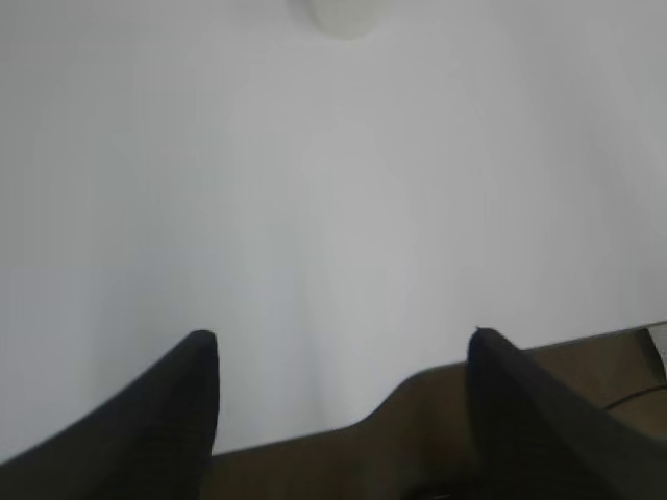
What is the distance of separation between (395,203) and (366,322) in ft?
0.31

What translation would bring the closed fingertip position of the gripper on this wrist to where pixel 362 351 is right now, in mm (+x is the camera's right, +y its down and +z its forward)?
(16, 43, 218)

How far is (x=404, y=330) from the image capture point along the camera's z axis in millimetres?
343

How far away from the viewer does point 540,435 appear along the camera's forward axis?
8.3 cm

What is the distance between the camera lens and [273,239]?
0.37 m

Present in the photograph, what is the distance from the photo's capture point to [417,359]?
0.34m

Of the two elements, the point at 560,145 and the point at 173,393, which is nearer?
the point at 173,393

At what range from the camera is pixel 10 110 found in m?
0.42

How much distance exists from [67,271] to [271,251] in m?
0.14

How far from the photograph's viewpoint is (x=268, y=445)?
316 millimetres

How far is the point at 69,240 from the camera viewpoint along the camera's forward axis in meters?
0.37

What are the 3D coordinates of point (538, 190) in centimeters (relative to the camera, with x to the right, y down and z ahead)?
(15.4, -3.2, 38.8)

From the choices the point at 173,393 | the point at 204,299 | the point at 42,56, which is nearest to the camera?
the point at 173,393

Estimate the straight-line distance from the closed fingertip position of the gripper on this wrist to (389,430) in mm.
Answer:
221

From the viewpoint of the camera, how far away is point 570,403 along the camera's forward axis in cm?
8.6

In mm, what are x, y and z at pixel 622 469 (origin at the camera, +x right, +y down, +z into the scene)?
(37, 30, 66)

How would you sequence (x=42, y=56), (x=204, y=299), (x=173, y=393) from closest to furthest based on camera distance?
(x=173, y=393) → (x=204, y=299) → (x=42, y=56)

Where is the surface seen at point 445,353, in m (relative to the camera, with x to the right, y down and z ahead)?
(0.073, 0.079, 0.337)

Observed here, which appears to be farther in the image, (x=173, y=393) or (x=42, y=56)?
(x=42, y=56)

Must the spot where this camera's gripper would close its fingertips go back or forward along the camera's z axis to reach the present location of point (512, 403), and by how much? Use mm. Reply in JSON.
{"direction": "back", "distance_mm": 27}

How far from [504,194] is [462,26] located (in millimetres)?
171

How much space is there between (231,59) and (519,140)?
250 mm

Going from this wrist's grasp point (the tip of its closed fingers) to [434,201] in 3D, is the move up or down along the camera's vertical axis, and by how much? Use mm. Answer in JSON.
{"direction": "up", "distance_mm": 59}

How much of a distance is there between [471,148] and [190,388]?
348 mm

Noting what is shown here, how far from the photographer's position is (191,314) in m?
0.35

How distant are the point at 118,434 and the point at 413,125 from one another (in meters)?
0.37

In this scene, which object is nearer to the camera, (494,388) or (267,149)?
(494,388)
